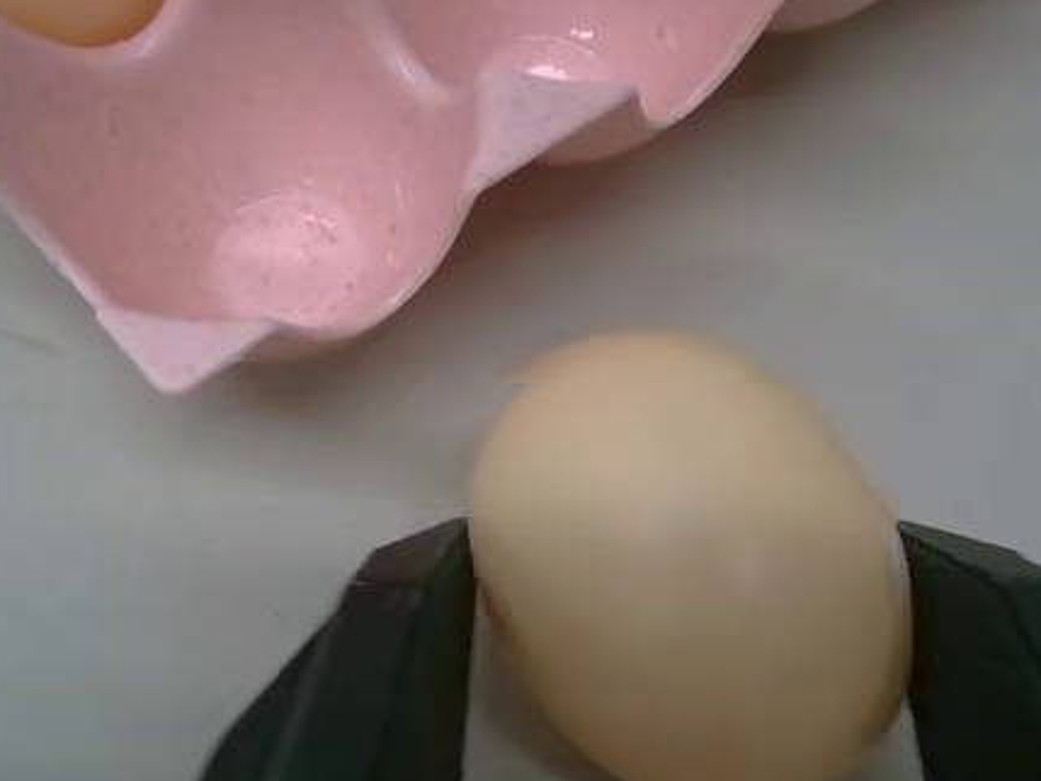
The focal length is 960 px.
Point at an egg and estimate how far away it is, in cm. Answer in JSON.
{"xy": [695, 573], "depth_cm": 8.2}
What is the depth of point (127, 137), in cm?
10.6
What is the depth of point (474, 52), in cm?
12.1
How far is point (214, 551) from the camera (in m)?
0.103
